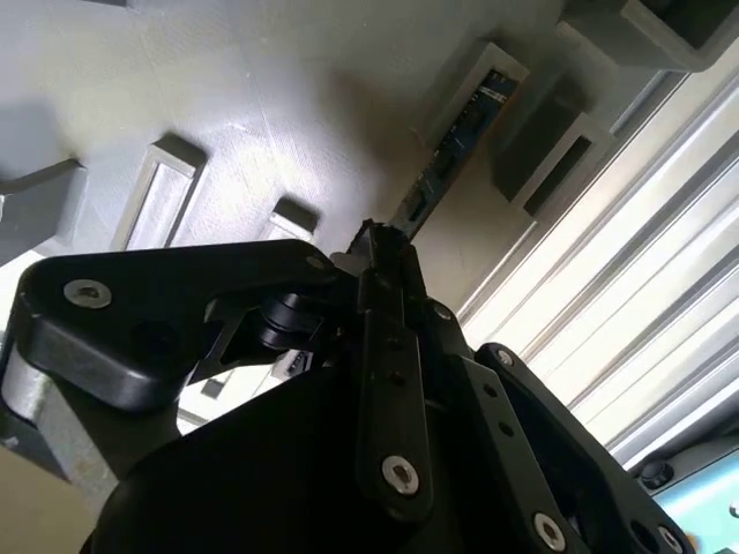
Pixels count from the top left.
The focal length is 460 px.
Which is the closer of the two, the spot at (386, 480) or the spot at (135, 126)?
Of the spot at (135, 126) and the spot at (386, 480), the one nearer the lens is the spot at (386, 480).

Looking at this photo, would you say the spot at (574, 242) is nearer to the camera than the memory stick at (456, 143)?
No

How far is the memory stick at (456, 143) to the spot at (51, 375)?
The real-world distance between the memory stick at (456, 143) and the spot at (51, 375) is approximately 0.131 meters.

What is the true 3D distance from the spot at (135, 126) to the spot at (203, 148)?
A string stretched from the spot at (135, 126) to the spot at (203, 148) would measure 0.025 meters.

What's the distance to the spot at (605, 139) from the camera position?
From the lens, the spot at (605, 139) is about 0.143 meters away.

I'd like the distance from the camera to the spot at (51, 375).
From where the picture was taken, the spot at (51, 375) is about 0.067 meters away.

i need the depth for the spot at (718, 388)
The spot at (718, 388) lies at roughly 0.227 meters from the camera.

